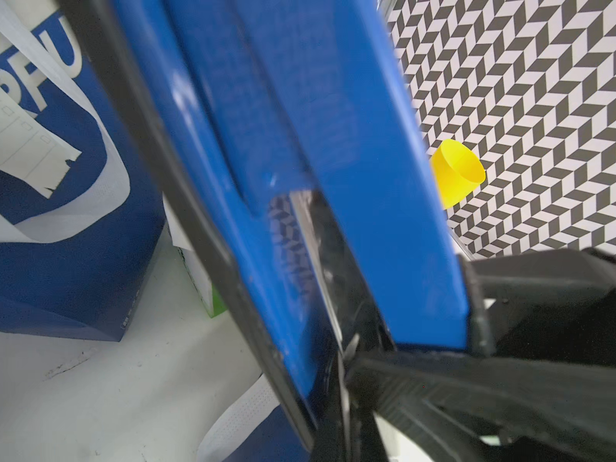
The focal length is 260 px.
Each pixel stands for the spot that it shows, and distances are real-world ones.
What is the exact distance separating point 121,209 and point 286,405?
0.263 m

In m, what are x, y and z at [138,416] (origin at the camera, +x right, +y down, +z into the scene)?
(-0.165, 0.171, 0.261)

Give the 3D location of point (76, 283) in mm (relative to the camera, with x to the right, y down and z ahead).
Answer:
(-184, 41, 225)

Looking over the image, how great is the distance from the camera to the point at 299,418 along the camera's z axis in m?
0.075

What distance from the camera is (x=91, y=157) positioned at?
0.771 feet

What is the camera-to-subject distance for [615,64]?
0.332 metres

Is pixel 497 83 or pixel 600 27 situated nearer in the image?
pixel 600 27

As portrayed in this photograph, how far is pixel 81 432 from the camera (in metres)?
0.246

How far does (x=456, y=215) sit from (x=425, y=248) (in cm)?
61.2

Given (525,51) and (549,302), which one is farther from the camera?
(525,51)

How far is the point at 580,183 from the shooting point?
0.392m

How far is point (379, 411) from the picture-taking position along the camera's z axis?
0.072 meters

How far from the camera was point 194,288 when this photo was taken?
339 millimetres

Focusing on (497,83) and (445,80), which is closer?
(497,83)

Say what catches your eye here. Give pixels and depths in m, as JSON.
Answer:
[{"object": "stapler", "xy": [321, 160], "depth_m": 0.053}]

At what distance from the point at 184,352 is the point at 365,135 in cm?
32.6

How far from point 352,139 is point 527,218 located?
0.591 m

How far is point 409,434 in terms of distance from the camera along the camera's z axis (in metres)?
0.072
